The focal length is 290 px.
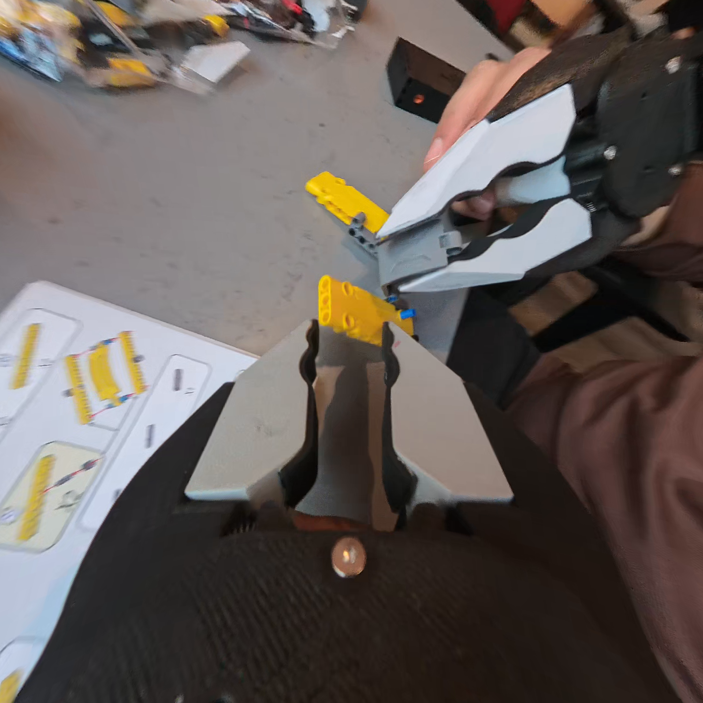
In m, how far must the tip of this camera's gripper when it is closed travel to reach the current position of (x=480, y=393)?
0.079

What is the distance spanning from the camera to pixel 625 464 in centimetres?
20.6

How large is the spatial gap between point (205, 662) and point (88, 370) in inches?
4.92

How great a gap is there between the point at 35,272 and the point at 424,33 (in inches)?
18.56

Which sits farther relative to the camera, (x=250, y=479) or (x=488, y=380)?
(x=488, y=380)

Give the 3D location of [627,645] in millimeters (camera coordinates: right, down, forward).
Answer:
(41, 44, 44)

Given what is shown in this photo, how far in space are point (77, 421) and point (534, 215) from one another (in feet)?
0.717

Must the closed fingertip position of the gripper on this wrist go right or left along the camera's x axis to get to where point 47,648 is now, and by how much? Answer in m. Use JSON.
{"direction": "left", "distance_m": 0.045}

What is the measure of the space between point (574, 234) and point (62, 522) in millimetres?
245

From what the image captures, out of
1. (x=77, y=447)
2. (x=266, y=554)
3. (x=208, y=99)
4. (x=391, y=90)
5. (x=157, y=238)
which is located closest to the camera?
(x=266, y=554)

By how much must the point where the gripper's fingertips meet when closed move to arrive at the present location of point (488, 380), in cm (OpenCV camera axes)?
(15.4, 4.8, 17.9)

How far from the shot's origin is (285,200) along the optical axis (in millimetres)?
191

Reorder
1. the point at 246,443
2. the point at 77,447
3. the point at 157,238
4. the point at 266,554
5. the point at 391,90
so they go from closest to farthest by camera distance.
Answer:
the point at 266,554 → the point at 246,443 → the point at 77,447 → the point at 157,238 → the point at 391,90

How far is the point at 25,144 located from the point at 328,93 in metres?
0.206

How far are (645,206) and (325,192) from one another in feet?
0.567

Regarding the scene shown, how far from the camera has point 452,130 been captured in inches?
6.27

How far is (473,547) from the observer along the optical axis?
51 millimetres

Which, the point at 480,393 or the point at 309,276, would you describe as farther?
the point at 309,276

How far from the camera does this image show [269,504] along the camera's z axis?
60mm

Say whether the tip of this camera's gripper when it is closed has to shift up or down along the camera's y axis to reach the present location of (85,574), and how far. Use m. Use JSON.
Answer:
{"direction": "down", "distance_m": 0.054}

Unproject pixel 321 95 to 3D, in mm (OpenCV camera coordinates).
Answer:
(-24, -207, 239)

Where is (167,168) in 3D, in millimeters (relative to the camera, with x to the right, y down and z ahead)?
(-103, -103, 166)

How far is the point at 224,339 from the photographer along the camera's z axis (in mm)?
147

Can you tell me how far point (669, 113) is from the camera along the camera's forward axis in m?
0.135

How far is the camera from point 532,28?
474 mm

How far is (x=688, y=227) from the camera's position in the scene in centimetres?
26.2

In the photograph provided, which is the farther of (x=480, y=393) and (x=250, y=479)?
(x=480, y=393)
